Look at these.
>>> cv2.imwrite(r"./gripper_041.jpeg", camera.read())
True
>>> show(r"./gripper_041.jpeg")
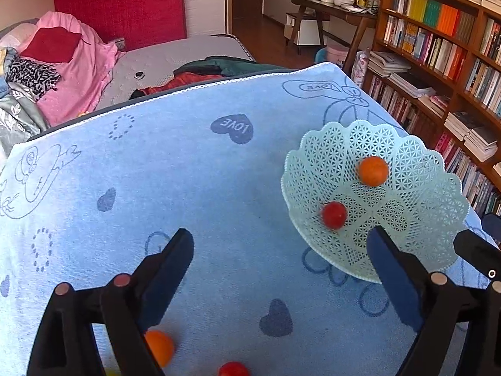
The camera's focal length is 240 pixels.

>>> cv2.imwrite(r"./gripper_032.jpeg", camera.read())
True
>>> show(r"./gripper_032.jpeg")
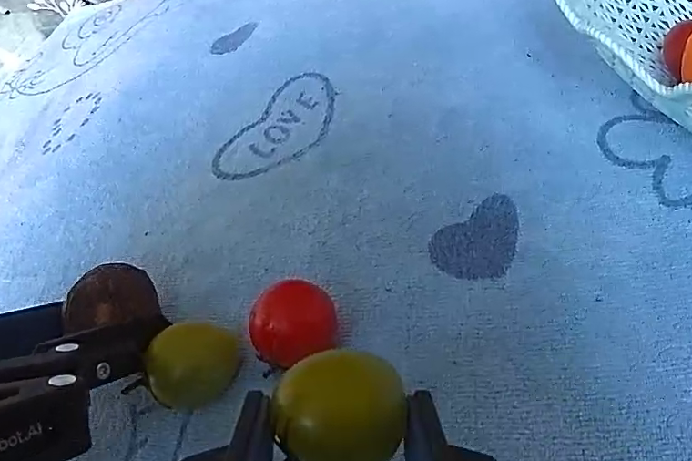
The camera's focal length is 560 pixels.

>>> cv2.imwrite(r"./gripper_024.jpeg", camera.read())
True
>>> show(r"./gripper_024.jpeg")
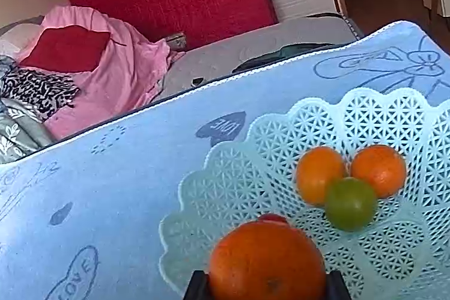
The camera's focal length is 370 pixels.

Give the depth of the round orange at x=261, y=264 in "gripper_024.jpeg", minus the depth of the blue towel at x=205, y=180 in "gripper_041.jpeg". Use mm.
-181 mm
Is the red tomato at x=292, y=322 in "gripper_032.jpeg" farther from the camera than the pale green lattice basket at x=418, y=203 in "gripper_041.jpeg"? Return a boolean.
false
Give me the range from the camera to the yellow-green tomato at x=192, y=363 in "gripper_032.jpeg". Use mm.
about 172 mm
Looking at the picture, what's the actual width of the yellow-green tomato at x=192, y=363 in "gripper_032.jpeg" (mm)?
about 31 mm
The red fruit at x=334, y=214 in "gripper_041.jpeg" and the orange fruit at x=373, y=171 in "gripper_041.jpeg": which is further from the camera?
the orange fruit
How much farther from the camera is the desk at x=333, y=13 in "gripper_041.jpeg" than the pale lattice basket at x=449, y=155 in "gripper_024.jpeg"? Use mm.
1360 mm
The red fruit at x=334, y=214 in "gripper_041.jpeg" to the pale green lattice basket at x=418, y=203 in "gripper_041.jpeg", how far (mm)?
about 124 mm
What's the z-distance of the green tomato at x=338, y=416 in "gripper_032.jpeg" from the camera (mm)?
about 110 mm
